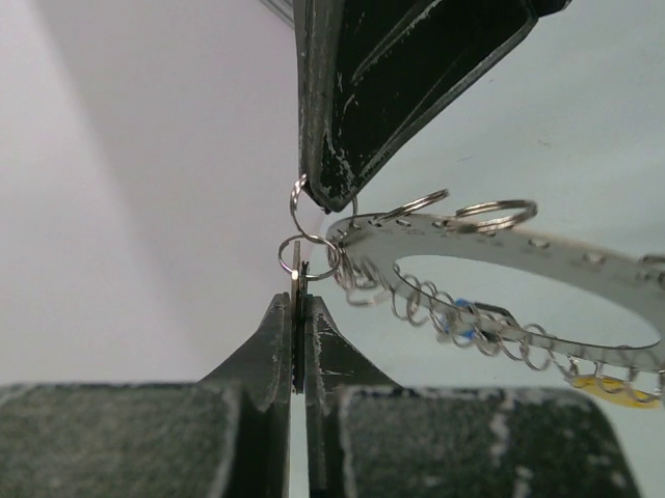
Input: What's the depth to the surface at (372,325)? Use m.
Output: 0.612
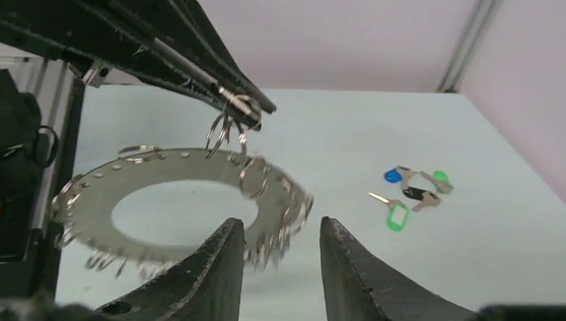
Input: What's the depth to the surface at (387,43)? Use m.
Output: 0.845
